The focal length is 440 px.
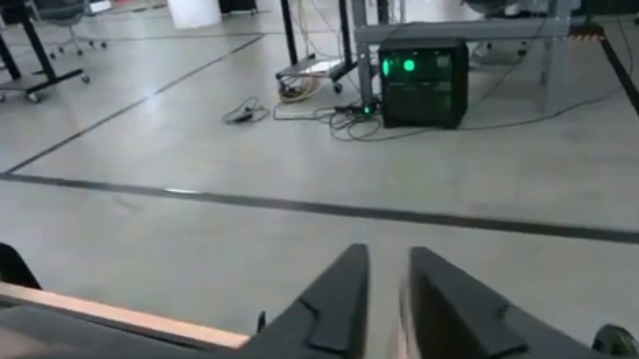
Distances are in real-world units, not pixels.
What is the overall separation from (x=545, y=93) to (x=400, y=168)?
1.333 m

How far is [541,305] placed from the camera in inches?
54.98

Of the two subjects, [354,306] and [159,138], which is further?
[159,138]

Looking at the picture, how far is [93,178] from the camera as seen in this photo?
263.6cm

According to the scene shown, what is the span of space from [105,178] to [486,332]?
2834 mm

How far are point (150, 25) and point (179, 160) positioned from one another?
13.809ft

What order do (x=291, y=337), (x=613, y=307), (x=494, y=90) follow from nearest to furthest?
(x=291, y=337), (x=613, y=307), (x=494, y=90)

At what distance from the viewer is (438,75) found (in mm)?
2526

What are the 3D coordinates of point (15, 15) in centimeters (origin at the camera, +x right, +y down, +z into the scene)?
(-286.8, -155.2, 443.3)

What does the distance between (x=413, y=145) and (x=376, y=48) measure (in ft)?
2.605

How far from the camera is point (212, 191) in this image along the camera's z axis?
7.654ft

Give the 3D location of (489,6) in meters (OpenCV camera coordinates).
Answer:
(1.198, -1.218, 3.067)

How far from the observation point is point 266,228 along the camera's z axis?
6.507 feet

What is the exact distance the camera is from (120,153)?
2.895 metres

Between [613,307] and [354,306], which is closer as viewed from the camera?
[354,306]

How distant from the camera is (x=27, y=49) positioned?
16.500ft

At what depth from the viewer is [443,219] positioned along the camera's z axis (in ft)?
6.121

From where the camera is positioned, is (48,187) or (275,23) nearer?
(48,187)

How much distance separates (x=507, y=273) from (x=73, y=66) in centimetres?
488.9

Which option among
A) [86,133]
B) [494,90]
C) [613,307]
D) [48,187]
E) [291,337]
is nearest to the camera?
[291,337]

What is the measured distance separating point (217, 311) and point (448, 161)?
1.355 meters

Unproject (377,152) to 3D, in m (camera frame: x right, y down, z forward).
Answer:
(0.327, -0.151, 2.467)

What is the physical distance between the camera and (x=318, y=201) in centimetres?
212.6
